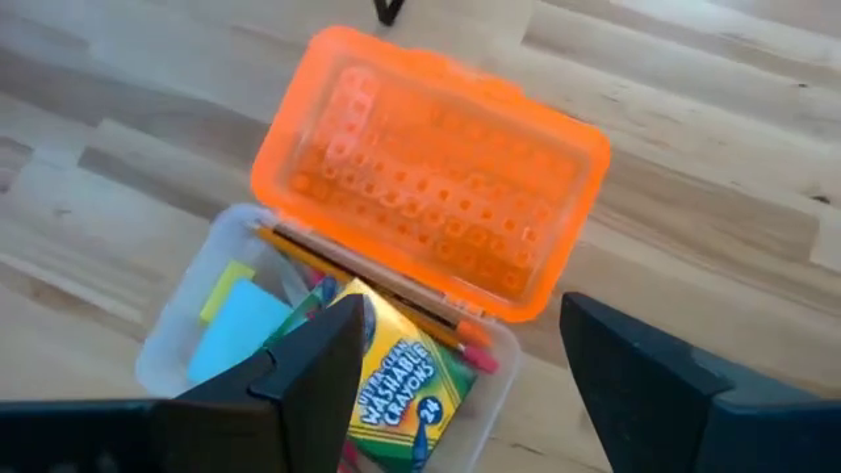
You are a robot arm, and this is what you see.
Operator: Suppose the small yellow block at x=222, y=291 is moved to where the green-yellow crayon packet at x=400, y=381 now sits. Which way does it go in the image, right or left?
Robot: right
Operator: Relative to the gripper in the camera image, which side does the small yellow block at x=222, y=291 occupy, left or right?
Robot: left
